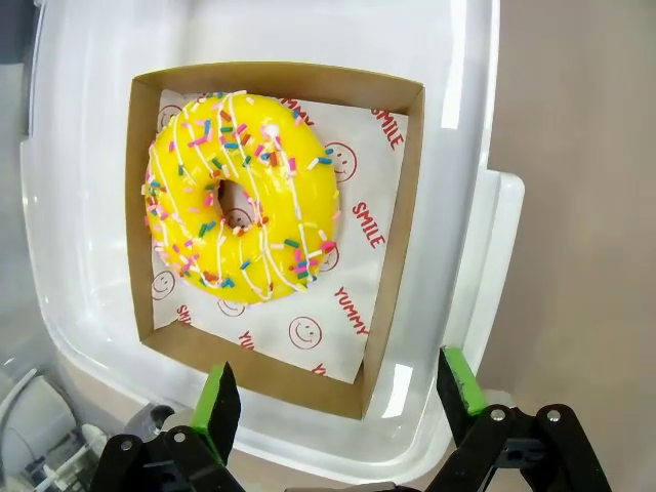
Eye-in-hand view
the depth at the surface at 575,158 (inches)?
About 5.4 in.
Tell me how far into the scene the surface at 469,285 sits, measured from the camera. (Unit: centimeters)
Estimated at 14.4 cm.
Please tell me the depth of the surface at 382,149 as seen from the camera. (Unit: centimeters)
About 15.3 cm from the camera.
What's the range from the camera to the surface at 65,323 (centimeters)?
It's 24.2 cm away.
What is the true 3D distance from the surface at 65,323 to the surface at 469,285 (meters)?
I get 0.290 m.
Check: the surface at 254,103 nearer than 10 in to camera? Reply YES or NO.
YES
